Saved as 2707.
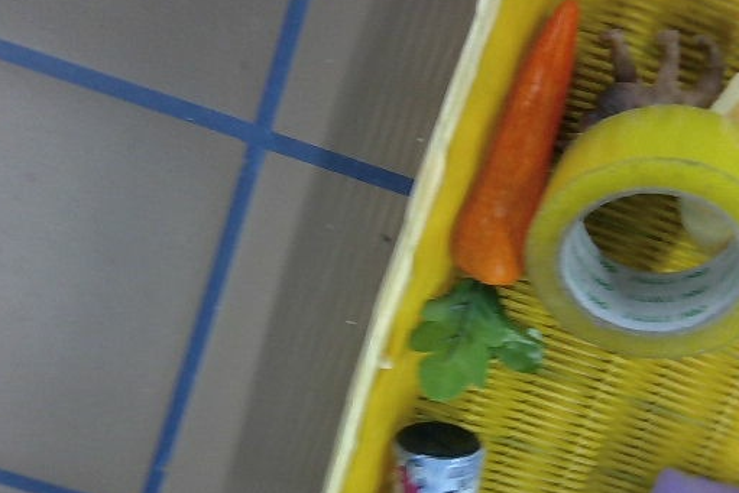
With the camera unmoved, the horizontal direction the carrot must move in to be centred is left.
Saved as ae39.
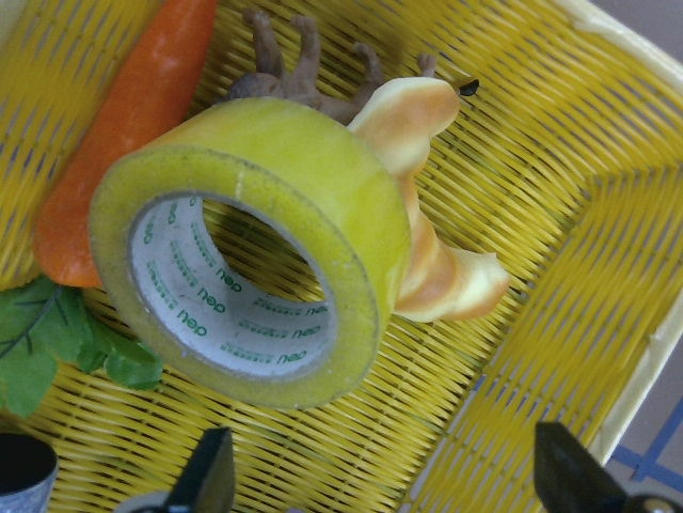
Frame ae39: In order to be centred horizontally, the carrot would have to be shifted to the right.
